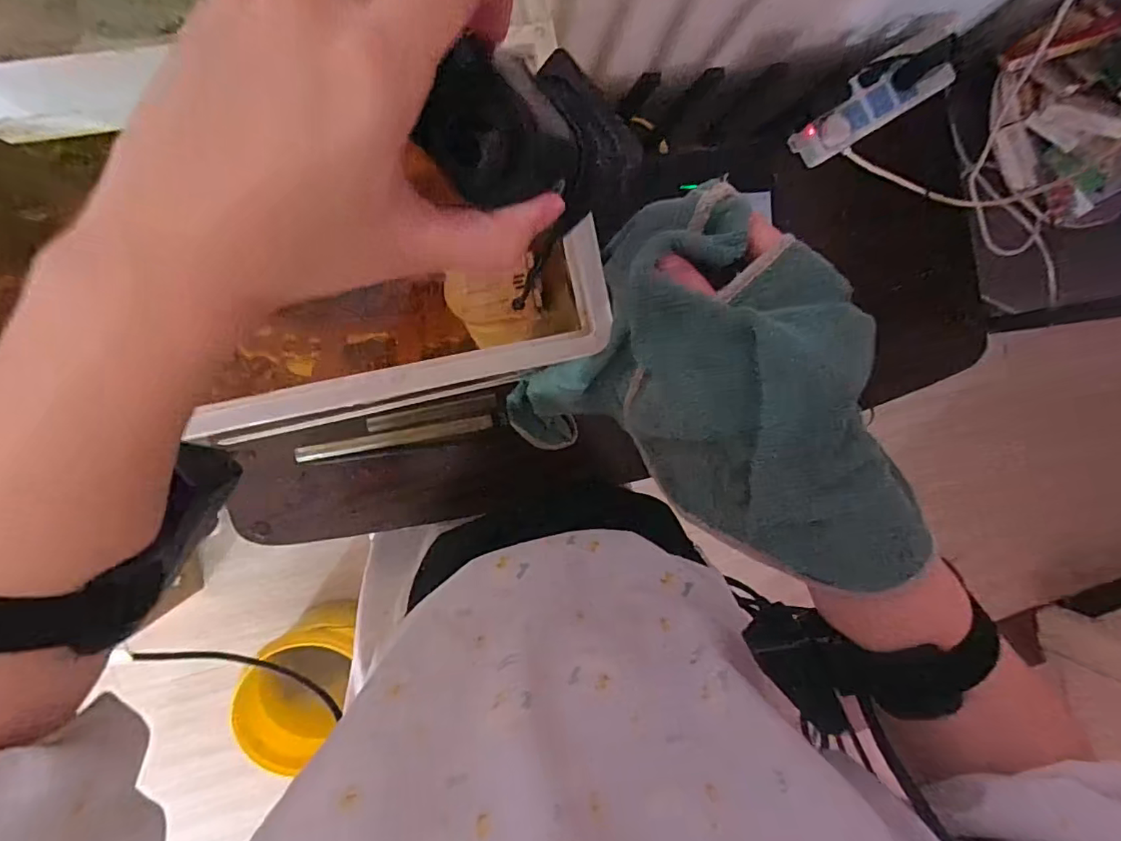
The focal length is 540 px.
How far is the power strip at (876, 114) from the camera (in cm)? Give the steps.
Opposite edges: (799, 156), (948, 63)
True size: about 21.8 cm
Size in pixels = sqrt((948 - 799)^2 + (156 - 63)^2) = 176 px
Depth = focal length * true size / size in pixels = 540 * 21.8 / 176 = 66.9 cm
